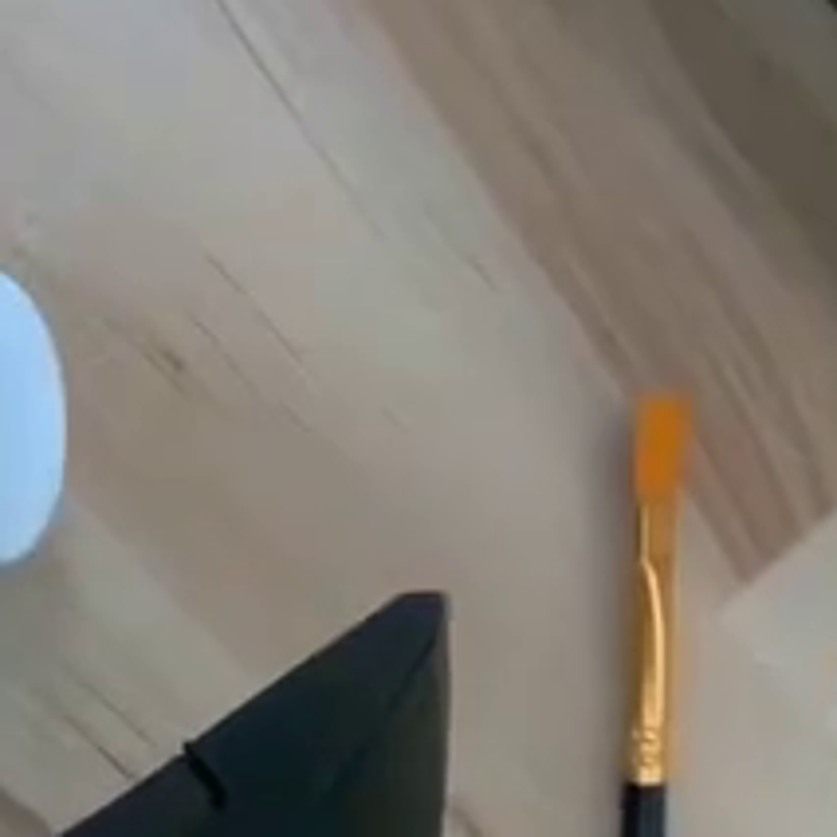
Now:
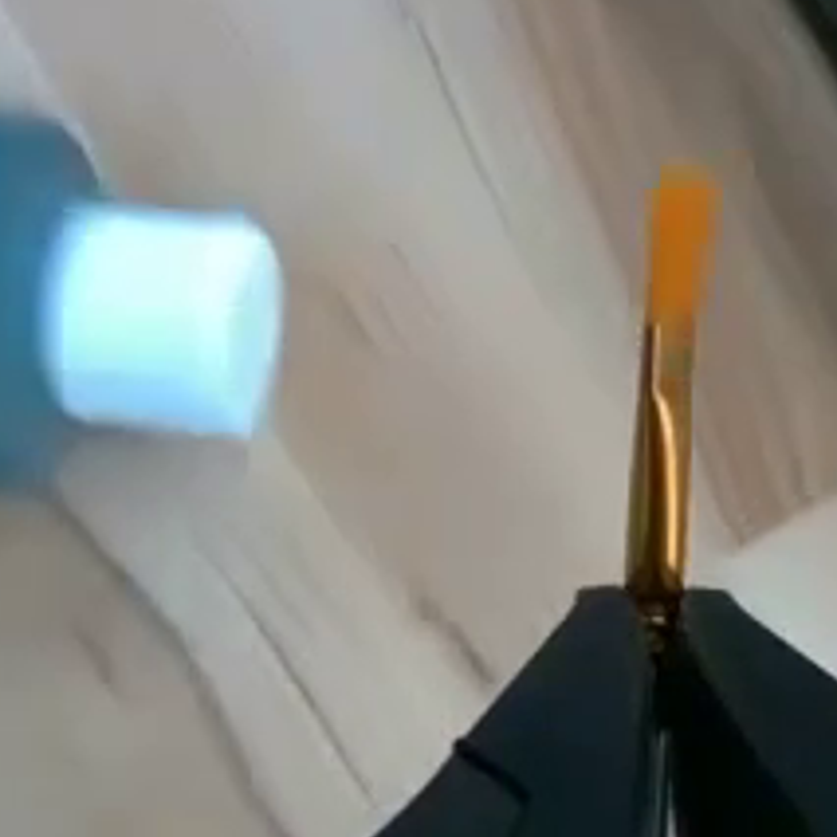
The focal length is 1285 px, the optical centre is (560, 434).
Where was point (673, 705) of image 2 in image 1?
on the gripper
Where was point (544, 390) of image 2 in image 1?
[445, 416]
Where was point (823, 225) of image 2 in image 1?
[781, 123]
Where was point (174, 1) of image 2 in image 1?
out of view
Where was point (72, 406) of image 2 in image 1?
out of view
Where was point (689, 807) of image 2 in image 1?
on the gripper
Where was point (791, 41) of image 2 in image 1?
out of view
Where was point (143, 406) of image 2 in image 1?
out of view
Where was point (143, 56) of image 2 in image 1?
out of view
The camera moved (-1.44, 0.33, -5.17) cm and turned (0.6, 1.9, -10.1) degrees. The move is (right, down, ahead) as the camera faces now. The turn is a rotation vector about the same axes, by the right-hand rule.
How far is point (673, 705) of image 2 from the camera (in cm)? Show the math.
Match in image 1: it moves with the camera, so can't triangulate
Depth ≈ 9.1 cm
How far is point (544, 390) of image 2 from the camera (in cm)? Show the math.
Match in image 1: (445, 416)
Lens distortion: small
Without the rotation = (445, 416) rotated by (-0.6, -1.9, 10.1) degrees = (406, 406)
Parallax in x = 406 - 544 = -138 px
Pixels from centre = 406 - 560 = -154 px
Depth = (focal length · move right - pixels from centre · move ahead) / parallax = (1285 · (-1.44) - (-154) · (-5.17)) / (-138) = (-1850.4 - 796.18) / (-138) = -2646.58 / (-138) = 19.2 cm
